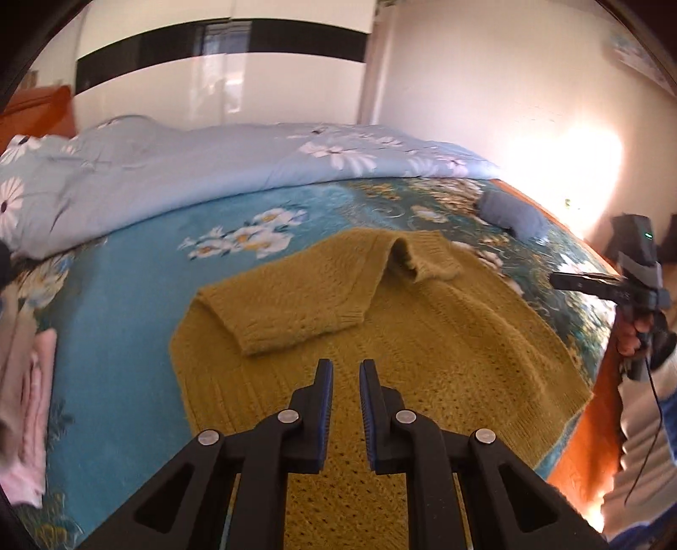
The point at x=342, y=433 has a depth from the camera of 0.177 meters.
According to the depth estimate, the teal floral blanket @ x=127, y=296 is 0.271 meters from the camera.
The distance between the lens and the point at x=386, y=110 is 2.880 meters.
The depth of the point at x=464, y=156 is 0.889 meters.
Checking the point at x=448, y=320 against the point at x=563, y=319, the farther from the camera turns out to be the point at x=563, y=319.
